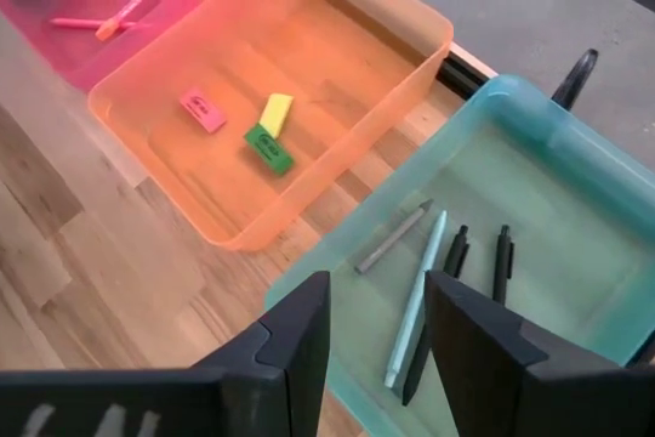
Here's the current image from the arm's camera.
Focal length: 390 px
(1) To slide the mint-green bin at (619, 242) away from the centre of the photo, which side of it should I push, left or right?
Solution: Left
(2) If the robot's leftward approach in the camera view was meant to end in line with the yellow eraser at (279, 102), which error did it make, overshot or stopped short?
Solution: Stopped short
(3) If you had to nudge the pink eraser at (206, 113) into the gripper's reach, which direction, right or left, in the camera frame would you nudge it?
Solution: Right
